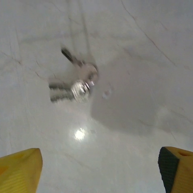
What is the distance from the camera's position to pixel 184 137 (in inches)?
4.60

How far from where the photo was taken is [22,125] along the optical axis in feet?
0.524

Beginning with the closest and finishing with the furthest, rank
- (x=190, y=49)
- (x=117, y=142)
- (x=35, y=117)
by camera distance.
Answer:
(x=190, y=49) → (x=117, y=142) → (x=35, y=117)

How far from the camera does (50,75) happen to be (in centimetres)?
14.2

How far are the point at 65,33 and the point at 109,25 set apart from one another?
3.9cm

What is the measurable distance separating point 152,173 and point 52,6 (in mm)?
162

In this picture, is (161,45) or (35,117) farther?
(35,117)

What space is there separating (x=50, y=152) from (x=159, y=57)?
0.130 m

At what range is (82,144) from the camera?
0.469 ft

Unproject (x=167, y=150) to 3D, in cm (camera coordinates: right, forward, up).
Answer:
(3.7, 8.3, -2.9)

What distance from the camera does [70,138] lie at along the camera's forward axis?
0.478ft

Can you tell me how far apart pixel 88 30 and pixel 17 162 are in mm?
104

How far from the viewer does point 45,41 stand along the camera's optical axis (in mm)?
139

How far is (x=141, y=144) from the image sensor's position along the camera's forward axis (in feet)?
0.417

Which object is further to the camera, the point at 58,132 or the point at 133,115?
the point at 58,132

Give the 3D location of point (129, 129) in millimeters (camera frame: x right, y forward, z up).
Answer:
(27, 128, -27)

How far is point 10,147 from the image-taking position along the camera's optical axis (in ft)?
0.554
